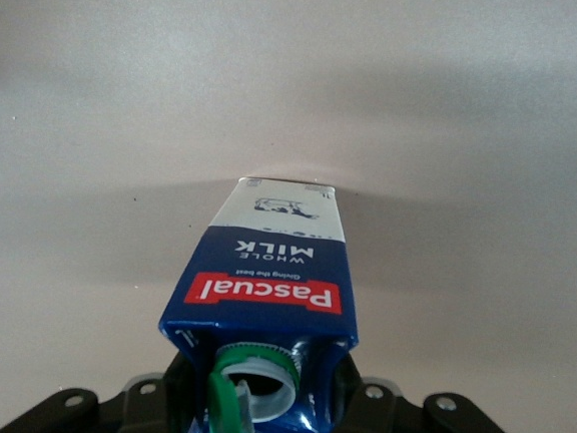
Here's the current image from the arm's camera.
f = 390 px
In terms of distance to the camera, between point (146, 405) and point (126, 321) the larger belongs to point (126, 321).
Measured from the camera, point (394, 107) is 283 mm away.
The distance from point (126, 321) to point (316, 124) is 247 mm.
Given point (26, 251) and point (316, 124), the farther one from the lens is point (26, 251).
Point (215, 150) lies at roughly 299 mm from the camera.
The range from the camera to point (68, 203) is 318 mm.
